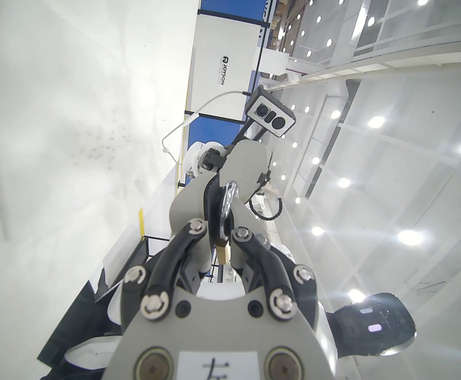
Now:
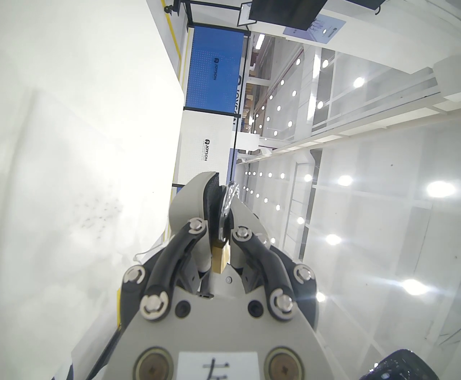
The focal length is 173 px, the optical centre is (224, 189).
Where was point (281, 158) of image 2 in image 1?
[310, 88]
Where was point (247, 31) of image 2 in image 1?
out of view
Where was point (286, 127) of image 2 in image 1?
[323, 46]
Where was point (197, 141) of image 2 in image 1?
[214, 59]
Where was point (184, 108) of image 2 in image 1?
[199, 12]
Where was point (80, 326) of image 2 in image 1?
[104, 246]
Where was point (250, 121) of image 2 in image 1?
[279, 35]
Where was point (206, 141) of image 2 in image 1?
[225, 58]
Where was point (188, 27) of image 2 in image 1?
out of view
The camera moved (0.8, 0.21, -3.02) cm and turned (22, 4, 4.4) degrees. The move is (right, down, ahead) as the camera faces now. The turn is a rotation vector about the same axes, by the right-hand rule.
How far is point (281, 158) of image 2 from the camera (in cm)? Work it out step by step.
In image 1: (310, 88)
Lens distortion: small
With the camera's turn undone = (310, 88) rotated by (-22, -4, -4.4) degrees = (281, 161)
Disparity in y = 161 − 158 = 3 px, too small to triangulate
Depth by eye ≈ 620.4 cm
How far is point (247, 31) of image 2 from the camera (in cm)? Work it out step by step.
In image 1: out of view, so can't triangulate
Depth by eye ≈ 288.2 cm
